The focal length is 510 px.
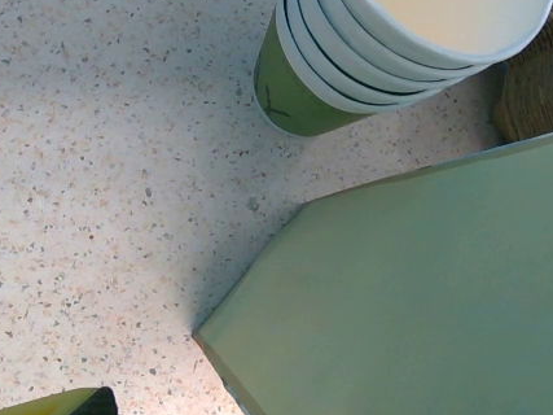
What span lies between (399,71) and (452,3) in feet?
0.093

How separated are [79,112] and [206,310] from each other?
13.8 centimetres

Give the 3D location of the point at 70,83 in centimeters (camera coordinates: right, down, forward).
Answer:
(-11.9, -7.1, 29.7)

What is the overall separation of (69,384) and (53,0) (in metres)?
0.220

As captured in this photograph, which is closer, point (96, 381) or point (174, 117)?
point (96, 381)

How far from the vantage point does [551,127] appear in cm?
30.1

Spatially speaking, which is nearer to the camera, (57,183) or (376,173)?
(57,183)

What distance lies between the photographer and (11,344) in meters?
0.274

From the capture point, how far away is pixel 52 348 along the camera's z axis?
0.280 meters

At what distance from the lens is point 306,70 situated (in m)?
0.220

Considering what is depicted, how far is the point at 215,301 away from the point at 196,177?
0.077 metres

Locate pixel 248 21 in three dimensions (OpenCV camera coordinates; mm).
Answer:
(-18, -119, 330)

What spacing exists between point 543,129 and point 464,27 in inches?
6.75

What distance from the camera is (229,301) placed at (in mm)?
285

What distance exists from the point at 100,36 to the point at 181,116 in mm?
65

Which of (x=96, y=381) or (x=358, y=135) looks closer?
(x=96, y=381)

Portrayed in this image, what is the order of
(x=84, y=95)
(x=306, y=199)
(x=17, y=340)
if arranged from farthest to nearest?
(x=306, y=199) → (x=84, y=95) → (x=17, y=340)

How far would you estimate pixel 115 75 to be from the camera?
30.4cm

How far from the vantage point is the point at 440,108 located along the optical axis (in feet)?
1.196

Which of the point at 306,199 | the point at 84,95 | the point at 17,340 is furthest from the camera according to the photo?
the point at 306,199

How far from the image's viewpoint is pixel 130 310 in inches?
11.54

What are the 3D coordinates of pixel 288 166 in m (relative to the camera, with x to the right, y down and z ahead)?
(0.008, -0.026, 0.328)

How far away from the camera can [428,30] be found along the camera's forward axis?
16.4cm
